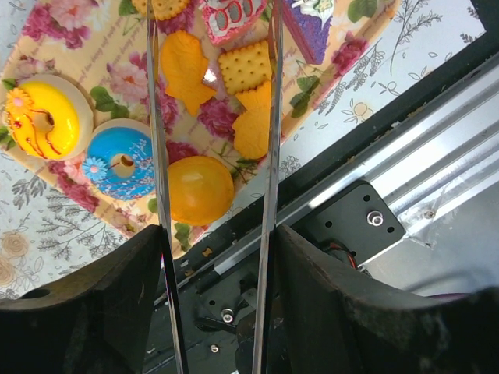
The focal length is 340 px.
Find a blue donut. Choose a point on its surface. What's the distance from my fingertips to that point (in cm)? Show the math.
Where the fingertips would meet: at (217, 232), depth ≈ 14.9 cm
Blue donut: at (118, 140), depth ≈ 26.3 cm
Ahead = object depth − fingertip depth = 26.3 − 14.9 = 11.4 cm
Right of the fingertips ≈ -7.8 cm
Down from the fingertips ≈ -5.8 cm
Total distance = √(ahead² + right² + down²) = √(11.4² + (-7.8)² + (-5.8)²) = 15.0 cm
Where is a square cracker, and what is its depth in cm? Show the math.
Location: (244, 64)
Opposite edges: (222, 75), (269, 60)
Apparent size = √((269 − 222)² + (75 − 60)²) = 49 px
Physical size ≈ 3.8 cm
Depth = focal length × physical size ÷ apparent size = 340 × 3.8 ÷ 49 = 26.4 cm
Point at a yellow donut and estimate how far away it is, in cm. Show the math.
Location: (49, 128)
Opposite edges: (48, 75), (48, 158)
Apparent size = 158 − 75 = 83 px
Physical size ≈ 6.4 cm
Depth = focal length × physical size ÷ apparent size = 340 × 6.4 ÷ 83 = 26.2 cm
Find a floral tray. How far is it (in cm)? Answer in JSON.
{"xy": [81, 42], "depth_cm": 26.8}
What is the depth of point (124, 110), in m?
0.284
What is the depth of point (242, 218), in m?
0.335
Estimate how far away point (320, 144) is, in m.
0.291
